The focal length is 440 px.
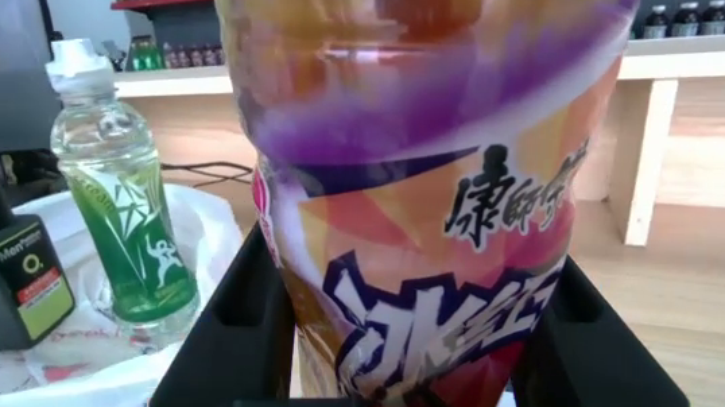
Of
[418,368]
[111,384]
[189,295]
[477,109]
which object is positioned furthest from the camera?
[189,295]

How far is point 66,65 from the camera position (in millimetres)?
284

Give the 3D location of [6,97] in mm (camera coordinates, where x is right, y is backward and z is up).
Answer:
(-462, -564, 137)

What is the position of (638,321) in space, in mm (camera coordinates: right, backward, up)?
(205, -324, -88)

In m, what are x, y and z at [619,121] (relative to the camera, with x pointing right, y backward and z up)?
(0.254, -0.433, 0.080)

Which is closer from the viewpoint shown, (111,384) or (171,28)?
(111,384)

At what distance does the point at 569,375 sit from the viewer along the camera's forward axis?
67mm

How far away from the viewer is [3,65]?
55.5 cm

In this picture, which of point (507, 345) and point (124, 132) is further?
point (124, 132)

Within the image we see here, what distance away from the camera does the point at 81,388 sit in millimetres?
251

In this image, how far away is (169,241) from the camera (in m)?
0.344

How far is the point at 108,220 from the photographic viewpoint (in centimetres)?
30.8

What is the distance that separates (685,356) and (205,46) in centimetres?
210.6

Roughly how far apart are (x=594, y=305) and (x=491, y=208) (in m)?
0.038

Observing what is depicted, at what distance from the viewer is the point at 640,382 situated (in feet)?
0.218

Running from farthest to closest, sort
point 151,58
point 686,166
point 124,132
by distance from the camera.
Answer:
point 151,58 → point 686,166 → point 124,132

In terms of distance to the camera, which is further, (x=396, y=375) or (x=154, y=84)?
(x=154, y=84)

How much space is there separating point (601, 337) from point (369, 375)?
0.041 m

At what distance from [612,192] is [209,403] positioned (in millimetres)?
496

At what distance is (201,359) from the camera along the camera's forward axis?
2.77 inches

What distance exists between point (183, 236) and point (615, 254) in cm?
38.4

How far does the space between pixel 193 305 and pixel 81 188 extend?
125 millimetres

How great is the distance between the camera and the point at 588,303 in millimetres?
83
